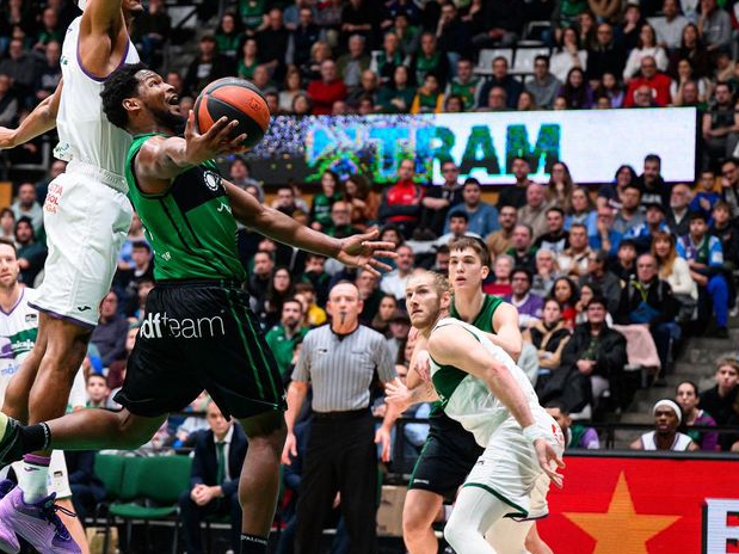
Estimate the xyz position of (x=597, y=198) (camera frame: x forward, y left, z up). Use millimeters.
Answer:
(18102, -2226, 767)

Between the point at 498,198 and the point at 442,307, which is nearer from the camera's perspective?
the point at 442,307

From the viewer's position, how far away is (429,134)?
19.2m

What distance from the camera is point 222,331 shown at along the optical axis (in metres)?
8.04

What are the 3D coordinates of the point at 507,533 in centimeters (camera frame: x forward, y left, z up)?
(927, -69, -128)

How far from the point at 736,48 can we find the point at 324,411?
8.60m

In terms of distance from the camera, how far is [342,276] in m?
18.2

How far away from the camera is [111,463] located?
1538 cm

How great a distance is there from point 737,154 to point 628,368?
3.40 m

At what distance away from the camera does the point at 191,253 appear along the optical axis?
26.8ft

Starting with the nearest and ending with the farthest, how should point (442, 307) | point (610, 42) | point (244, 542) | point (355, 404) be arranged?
point (244, 542)
point (442, 307)
point (355, 404)
point (610, 42)

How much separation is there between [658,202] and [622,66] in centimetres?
262

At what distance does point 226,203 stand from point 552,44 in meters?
13.1

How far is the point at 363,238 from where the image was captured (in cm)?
790

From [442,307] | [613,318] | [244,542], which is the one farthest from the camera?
[613,318]

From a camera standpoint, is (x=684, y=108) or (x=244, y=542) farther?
(x=684, y=108)

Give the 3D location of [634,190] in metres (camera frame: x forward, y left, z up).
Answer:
(17.78, -2.54, 0.83)

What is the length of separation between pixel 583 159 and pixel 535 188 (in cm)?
80

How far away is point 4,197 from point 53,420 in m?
13.4

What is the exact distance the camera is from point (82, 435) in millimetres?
8044

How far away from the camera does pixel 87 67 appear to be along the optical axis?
8650 millimetres

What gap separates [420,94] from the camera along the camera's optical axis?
20170 mm
